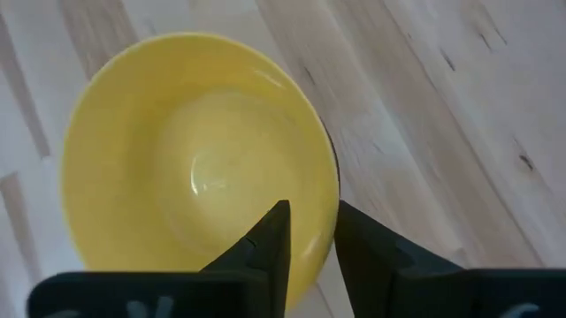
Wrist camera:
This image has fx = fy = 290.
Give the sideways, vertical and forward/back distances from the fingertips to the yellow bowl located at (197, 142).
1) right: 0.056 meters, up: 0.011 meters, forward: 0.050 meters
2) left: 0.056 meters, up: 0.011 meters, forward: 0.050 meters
2

